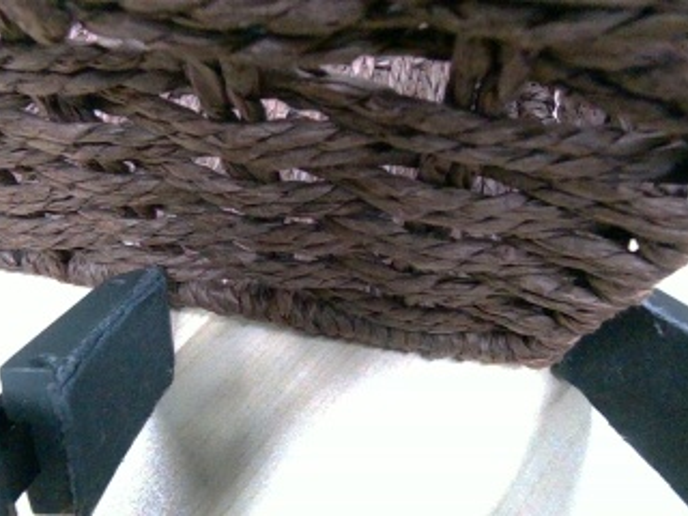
Is pixel (x=216, y=340) more distant from the camera than 8 centimeters? Return a boolean.
True
i need the depth for pixel (x=680, y=493)
Report lengths in centimetres.
6.7
Tell me the distance from the camera to pixel (x=394, y=282). Report lengths in centimetres.
7.9
Need depth of pixel (x=44, y=145) from the camera. Report lengths in centimetres.
6.6
Distance from pixel (x=170, y=411) to pixel (x=44, y=145) (centimetres)?
5.9
